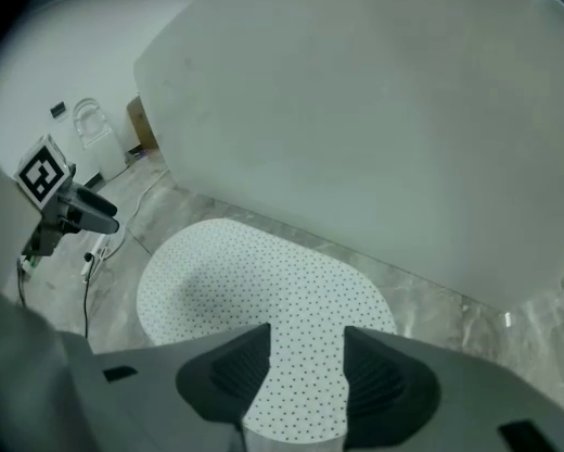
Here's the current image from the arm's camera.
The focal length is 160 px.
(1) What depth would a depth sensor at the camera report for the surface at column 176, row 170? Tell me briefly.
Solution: 69.6 centimeters or so.
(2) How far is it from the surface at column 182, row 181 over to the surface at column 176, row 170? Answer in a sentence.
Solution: I'd say 6.9 centimeters.
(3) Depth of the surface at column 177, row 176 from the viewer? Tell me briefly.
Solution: Looks like 73.2 centimeters.
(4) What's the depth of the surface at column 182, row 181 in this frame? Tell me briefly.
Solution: Estimated at 75.0 centimeters.
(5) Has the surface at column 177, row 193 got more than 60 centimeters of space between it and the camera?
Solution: Yes.
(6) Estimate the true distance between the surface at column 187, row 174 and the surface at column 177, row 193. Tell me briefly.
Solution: ~14.4 centimeters
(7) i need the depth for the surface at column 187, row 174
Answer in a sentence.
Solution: The surface at column 187, row 174 sits about 68.5 centimeters away.
